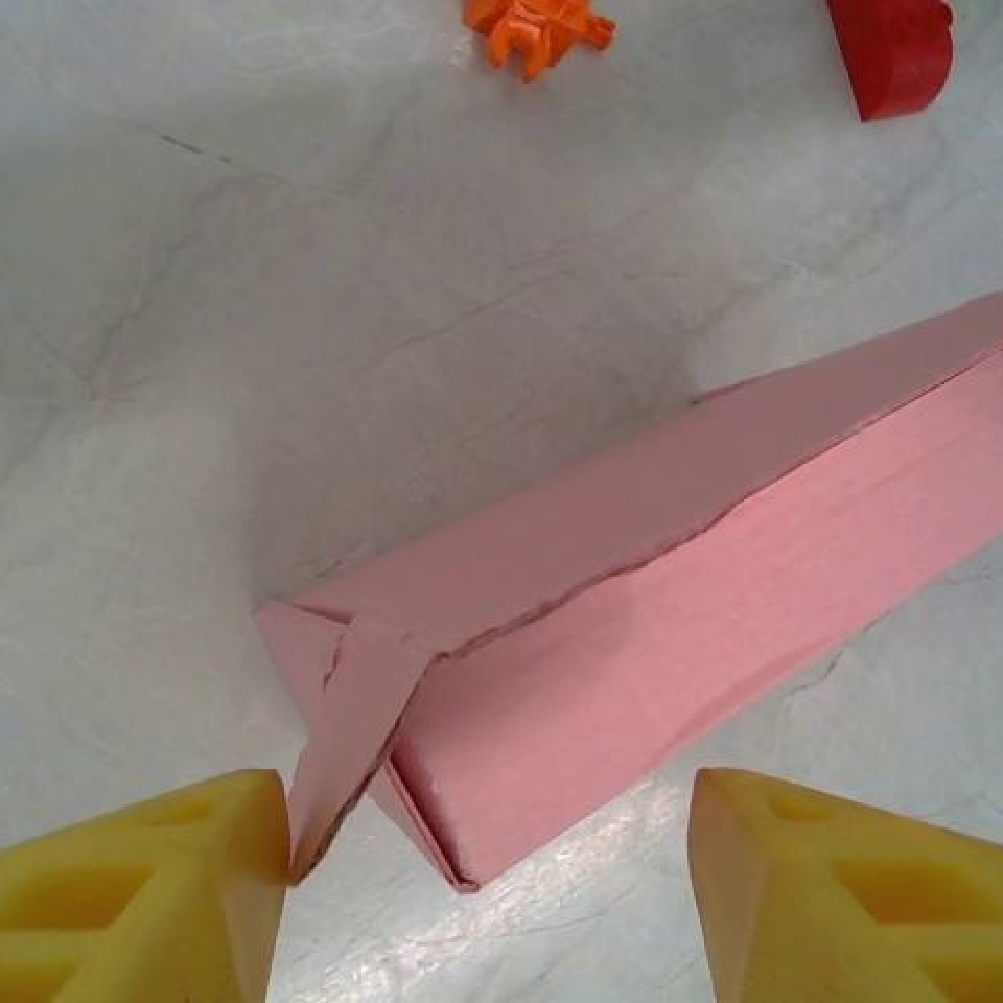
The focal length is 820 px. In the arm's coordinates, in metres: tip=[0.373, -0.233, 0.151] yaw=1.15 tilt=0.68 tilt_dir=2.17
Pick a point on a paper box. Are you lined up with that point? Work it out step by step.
Paper box: at (504, 669)
Spot straight below the gripper: (413, 769)
Error right in the image ≈ 0.014 m
Error up in the image ≈ 0.014 m
Image right, in the arm's axes = (cos(yaw), sin(yaw)) = (cos(1.15), sin(1.15)) = (0.408, 0.913)
Image up, in the arm's axes = (-sin(yaw), cos(yaw)) = (-0.913, 0.408)
Move = error right × image right + error up × image up = 0.014 × (0.408, 0.913) + 0.014 × (-0.913, 0.408) = (-0.007, 0.018) m
Goal = tip + move = (0.373, -0.233) + (-0.007, 0.018) = (0.366, -0.215) m
Length of the move = √((-0.007)² + 0.018²) = 0.019 m
Lined up (within 0.02 m)? 0.019 < 0.02, so yes
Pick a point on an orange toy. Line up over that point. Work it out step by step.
Orange toy: at (542, 30)
Spot straight below the gripper: (413, 769)
Error right in the image ≈ 0.064 m
Error up in the image ≈ 0.185 m
Image right, in the arm's axes = (cos(yaw), sin(yaw)) = (cos(1.15), sin(1.15)) = (0.408, 0.913)
Image up, in the arm's axes = (-sin(yaw), cos(yaw)) = (-0.913, 0.408)
Move = error right × image right + error up × image up = 0.064 × (0.408, 0.913) + 0.185 × (-0.913, 0.408) = (-0.143, 0.134) m
Goal = tip + move = (0.373, -0.233) + (-0.143, 0.134) = (0.230, -0.099) m
Length of the move = √((-0.143)² + 0.134²) = 0.196 m
Lined up before moving (within 0.02 m)? 0.196 ≥ 0.02, so no
